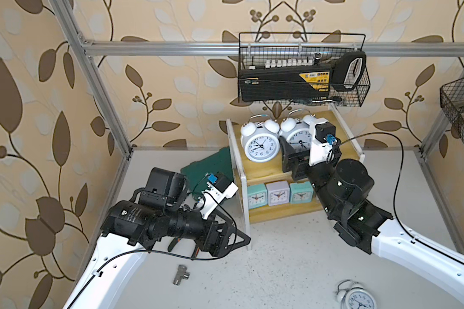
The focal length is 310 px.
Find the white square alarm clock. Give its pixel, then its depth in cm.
(278, 193), 84.7 cm
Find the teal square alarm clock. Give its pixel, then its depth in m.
(256, 193), 0.837 m
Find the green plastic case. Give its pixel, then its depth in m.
(194, 174), 1.110 m
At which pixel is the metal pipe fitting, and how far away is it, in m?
(182, 273), 0.898 m
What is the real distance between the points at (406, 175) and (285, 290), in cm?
63.6
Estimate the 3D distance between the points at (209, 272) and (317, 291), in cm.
31.5
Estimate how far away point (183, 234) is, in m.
0.582
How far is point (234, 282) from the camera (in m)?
0.901
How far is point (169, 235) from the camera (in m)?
0.576
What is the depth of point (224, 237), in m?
0.587
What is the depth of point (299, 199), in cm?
86.7
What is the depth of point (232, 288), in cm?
88.6
